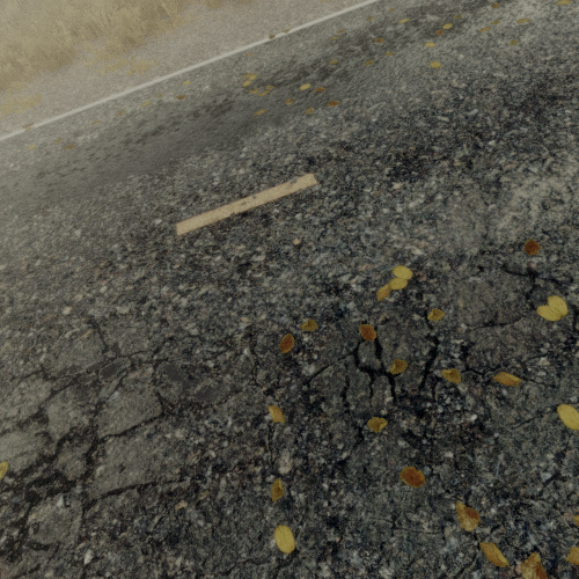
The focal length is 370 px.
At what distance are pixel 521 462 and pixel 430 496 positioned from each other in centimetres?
58

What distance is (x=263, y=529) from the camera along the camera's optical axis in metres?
2.36

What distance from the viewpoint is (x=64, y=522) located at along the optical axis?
8.84 ft

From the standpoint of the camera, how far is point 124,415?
2.97 meters

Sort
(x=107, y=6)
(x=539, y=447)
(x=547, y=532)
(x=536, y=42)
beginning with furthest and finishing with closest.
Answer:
(x=107, y=6)
(x=536, y=42)
(x=539, y=447)
(x=547, y=532)

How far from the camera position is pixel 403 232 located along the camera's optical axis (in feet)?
10.3

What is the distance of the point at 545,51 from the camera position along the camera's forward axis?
390 cm

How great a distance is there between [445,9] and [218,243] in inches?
186

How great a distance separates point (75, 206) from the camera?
14.8ft

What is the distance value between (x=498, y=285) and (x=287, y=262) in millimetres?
1714

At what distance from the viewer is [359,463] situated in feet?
7.84

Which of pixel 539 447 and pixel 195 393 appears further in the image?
pixel 195 393

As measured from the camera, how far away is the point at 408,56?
14.8 feet

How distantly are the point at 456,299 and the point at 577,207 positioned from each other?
1.31 m

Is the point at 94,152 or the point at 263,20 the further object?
the point at 263,20

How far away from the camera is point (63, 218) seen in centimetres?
445

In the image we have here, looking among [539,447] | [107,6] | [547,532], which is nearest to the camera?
[547,532]

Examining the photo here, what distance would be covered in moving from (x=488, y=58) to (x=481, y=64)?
5.3 inches

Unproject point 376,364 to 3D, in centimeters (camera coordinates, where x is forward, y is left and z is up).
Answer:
(266, -64, -54)

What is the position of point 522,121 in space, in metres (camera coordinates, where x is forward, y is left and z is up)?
(3.44, -2.31, 1.66)

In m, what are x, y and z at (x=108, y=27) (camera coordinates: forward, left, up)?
(7.81, 3.74, 5.47)

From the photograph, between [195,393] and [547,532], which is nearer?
[547,532]

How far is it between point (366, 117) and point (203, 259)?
2413 mm
